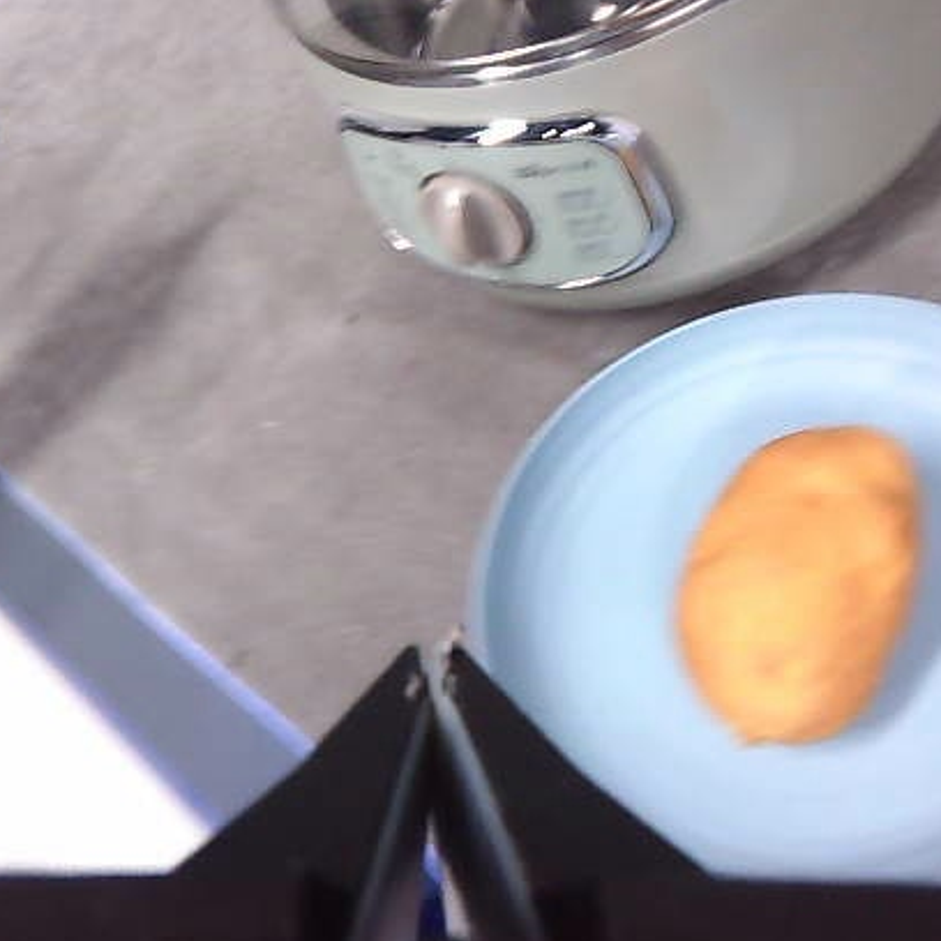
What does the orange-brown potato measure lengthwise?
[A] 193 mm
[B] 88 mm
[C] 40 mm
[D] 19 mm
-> [B] 88 mm
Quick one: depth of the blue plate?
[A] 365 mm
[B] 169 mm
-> [A] 365 mm
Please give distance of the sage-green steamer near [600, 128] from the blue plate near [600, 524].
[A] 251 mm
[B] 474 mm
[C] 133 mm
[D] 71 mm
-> [C] 133 mm
